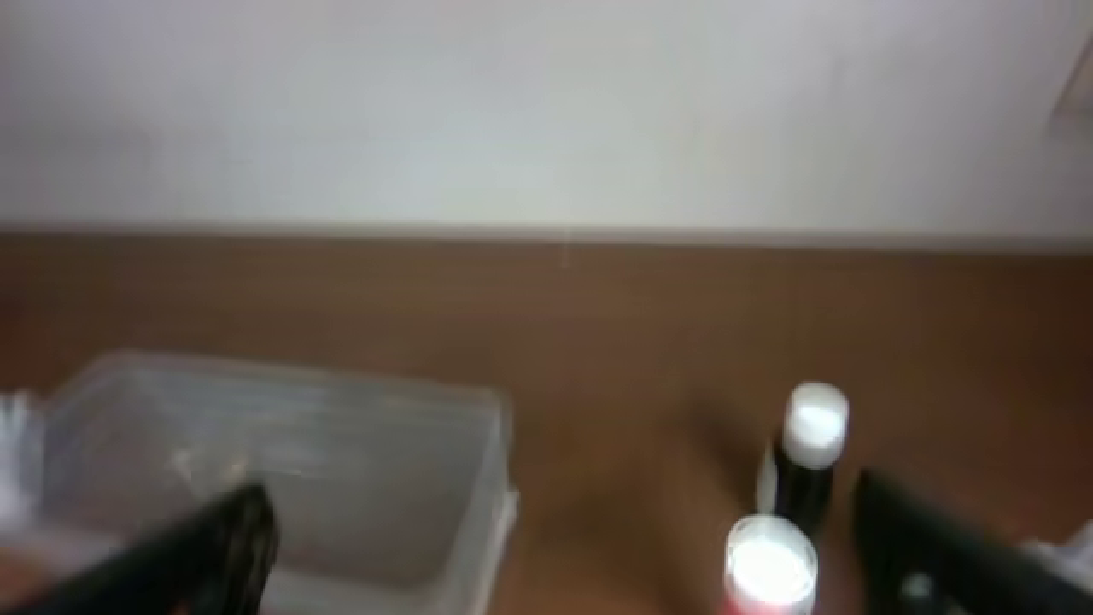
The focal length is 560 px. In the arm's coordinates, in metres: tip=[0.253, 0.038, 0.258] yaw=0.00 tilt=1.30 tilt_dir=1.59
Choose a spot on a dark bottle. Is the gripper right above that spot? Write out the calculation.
Dark bottle: pixel (806, 446)
Spot straight below the gripper: below the picture
Error right in the picture ≈ 0.131 m
Error up in the picture ≈ 0.134 m
Picture right, in the arm's axes = (cos(yaw), sin(yaw)) = (cos(0.00), sin(0.00)) = (1.000, 0.000)
Picture up, in the arm's axes = (-sin(yaw), cos(yaw)) = (0.000, 1.000)
Move = error right × picture right + error up × picture up = 0.131 × (1.000, 0.000) + 0.134 × (0.000, 1.000) = (0.131, 0.134) m
Goal = tip + move = (0.253, 0.038) + (0.131, 0.134) = (0.384, 0.172) m
Distance to move = √(0.131² + 0.134²) = 0.187 m
Lined up (within 0.02 m)? 0.187 ≥ 0.02, so no
